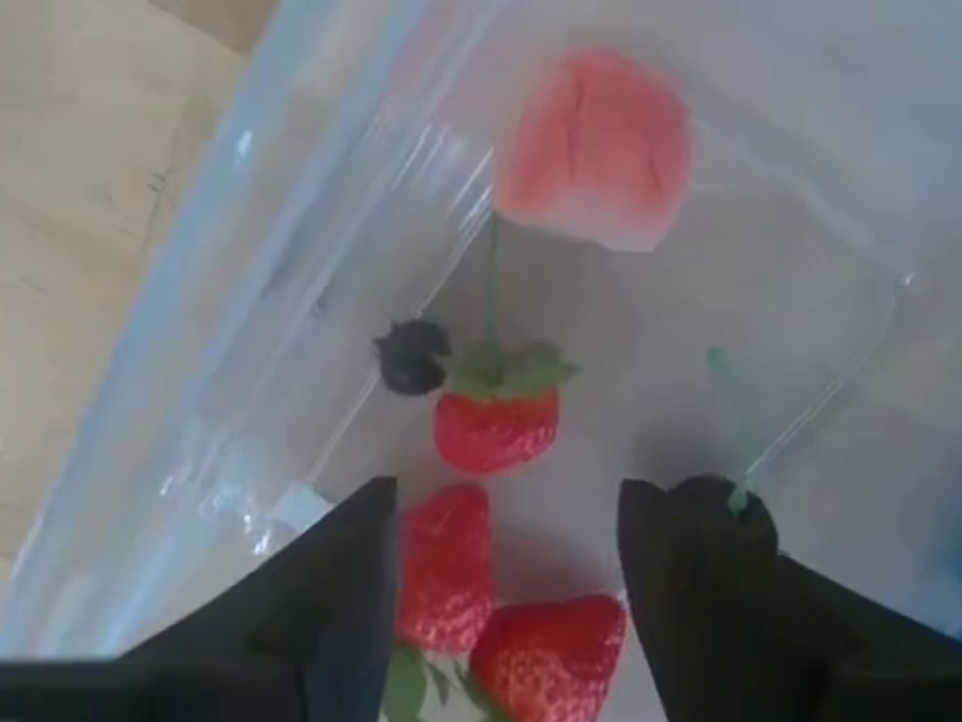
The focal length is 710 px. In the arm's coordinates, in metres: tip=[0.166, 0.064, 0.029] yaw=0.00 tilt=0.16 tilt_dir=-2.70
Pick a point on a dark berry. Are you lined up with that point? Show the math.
Dark berry: at (412, 343)
Going straight down, the gripper lands at: (537, 414)
Error right in the picture ≈ -0.027 m
Error up in the picture ≈ 0.009 m
Picture right, in the arm's axes = (cos(yaw), sin(yaw)) = (cos(0.00), sin(0.00)) = (1.000, 0.000)
Picture up, in the arm's axes = (-sin(yaw), cos(yaw)) = (0.000, 1.000)
Move = error right * picture right + error up * picture up = -0.027 * (1.000, 0.000) + 0.009 * (0.000, 1.000) = (-0.027, 0.009) m
Target = tip + move = (0.166, 0.064) + (-0.027, 0.009) = (0.139, 0.073) m
Length of the move = sqrt((-0.027)^2 + 0.009^2) = 0.028 m
Lined up (within 0.02 m)? 0.028 >= 0.02, so no
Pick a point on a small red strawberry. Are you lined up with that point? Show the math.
Small red strawberry: at (542, 660)
Going straight down, the gripper lands at: (537, 414)
Error right in the picture ≈ 0.004 m
Error up in the picture ≈ -0.051 m
Picture right, in the arm's axes = (cos(yaw), sin(yaw)) = (cos(0.00), sin(0.00)) = (1.000, 0.000)
Picture up, in the arm's axes = (-sin(yaw), cos(yaw)) = (0.000, 1.000)
Move = error right * picture right + error up * picture up = 0.004 * (1.000, 0.000) + (-0.051) * (0.000, 1.000) = (0.004, -0.051) m
Target = tip + move = (0.166, 0.064) + (0.004, -0.051) = (0.170, 0.013) m
Length of the move = sqrt(0.004^2 + (-0.051)^2) = 0.051 m
Lined up (within 0.02 m)? 0.051 >= 0.02, so no
